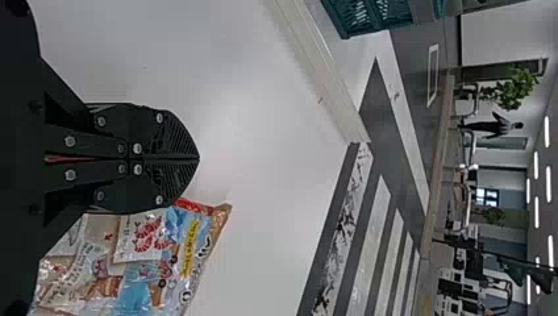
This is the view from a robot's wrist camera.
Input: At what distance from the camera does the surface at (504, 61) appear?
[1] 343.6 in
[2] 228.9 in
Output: 1
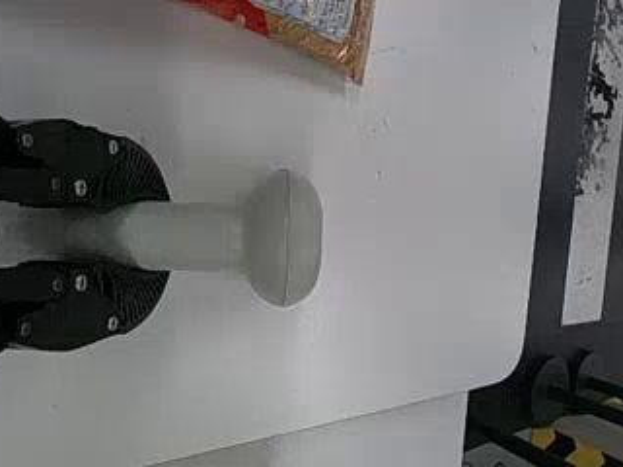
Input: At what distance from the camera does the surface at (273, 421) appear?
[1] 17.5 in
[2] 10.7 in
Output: 2
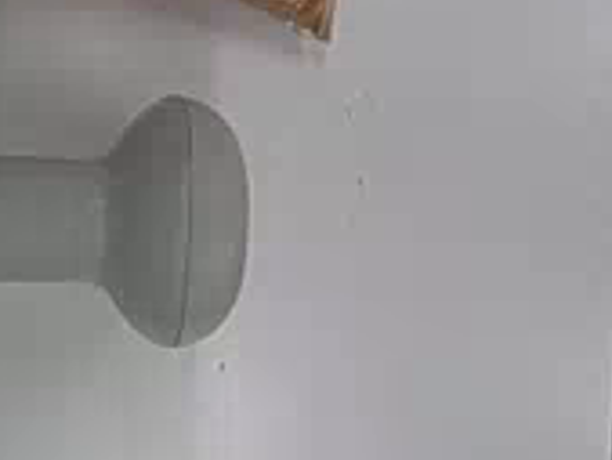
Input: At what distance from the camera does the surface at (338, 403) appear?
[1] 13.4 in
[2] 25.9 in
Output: 1
